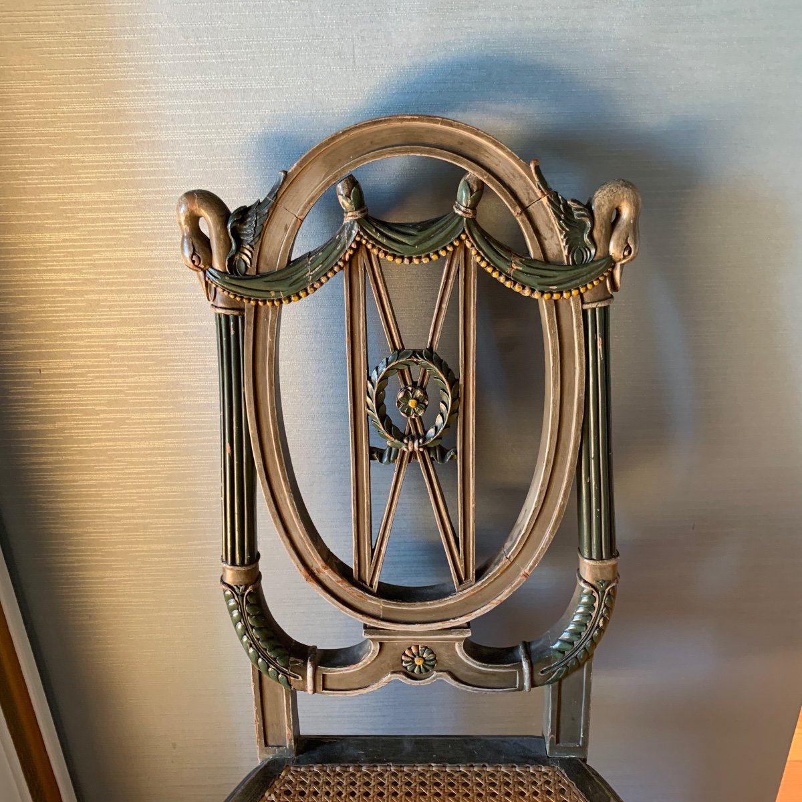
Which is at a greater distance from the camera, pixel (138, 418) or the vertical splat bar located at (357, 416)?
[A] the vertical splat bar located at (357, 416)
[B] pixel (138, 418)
[B] pixel (138, 418)
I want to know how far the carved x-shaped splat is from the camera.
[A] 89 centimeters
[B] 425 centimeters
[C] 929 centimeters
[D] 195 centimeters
[A] 89 centimeters
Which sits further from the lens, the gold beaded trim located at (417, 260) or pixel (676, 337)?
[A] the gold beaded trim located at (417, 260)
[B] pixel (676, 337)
[B] pixel (676, 337)
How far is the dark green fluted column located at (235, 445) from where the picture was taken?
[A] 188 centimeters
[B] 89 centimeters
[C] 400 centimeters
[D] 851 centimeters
[B] 89 centimeters
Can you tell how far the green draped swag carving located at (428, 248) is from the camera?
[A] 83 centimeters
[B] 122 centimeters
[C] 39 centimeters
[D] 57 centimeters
[A] 83 centimeters
